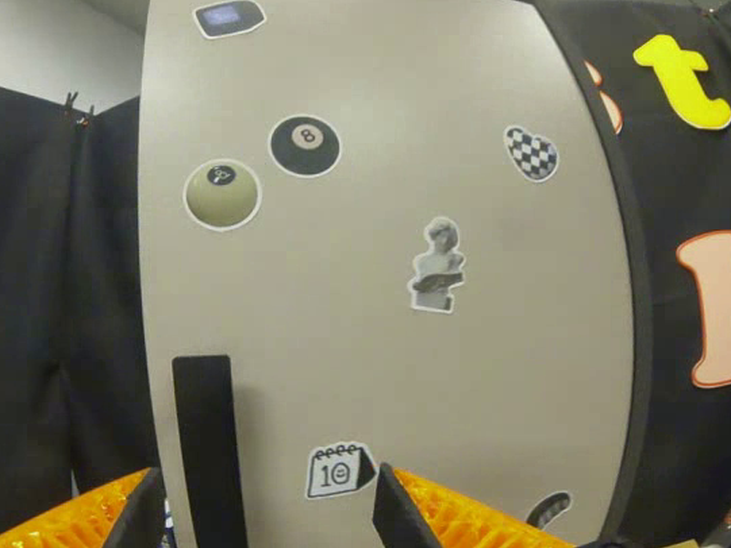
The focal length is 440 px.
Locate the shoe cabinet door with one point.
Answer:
[387, 311]

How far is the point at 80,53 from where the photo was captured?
1.336 meters

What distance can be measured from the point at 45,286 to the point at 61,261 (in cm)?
9.2

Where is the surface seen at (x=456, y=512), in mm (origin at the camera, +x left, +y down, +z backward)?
(-31, 81, -115)

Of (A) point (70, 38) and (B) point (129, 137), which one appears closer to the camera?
(B) point (129, 137)

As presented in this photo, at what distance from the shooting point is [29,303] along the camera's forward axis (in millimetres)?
789

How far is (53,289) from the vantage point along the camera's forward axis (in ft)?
2.799

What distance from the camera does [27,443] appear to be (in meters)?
0.683

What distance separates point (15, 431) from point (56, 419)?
0.114 meters

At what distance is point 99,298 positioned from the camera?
0.877 meters

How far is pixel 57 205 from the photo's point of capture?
909 mm

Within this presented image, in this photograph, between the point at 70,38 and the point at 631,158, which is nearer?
the point at 631,158

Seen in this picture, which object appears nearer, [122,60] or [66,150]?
[66,150]

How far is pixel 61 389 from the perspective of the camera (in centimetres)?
81.5

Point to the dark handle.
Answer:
(210,456)

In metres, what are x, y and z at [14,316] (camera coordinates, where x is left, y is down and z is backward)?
(0.761, 0.097, -0.745)

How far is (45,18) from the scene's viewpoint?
3.742 ft

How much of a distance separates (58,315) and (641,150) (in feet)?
4.405

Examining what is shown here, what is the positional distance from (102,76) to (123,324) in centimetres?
136.7
